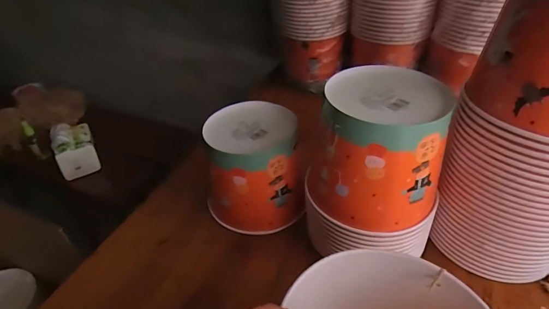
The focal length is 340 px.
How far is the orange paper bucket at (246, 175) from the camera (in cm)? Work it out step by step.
Edge pixels: (253, 100), (253, 235)
Physical size ≈ 19.5 cm
Size in the image = 235 - 100 = 135 px
Depth = focal length * physical size / size in the image = 340 * 19.5 / 135 = 49.1 cm
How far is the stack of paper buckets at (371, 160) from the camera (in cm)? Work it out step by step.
Edge pixels: (380, 64), (381, 250)
Physical size ≈ 22.0 cm
Size in the image = sqrt((381 - 380)^2 + (250 - 64)^2) = 186 px
Depth = focal length * physical size / size in the image = 340 * 22.0 / 186 = 40.2 cm
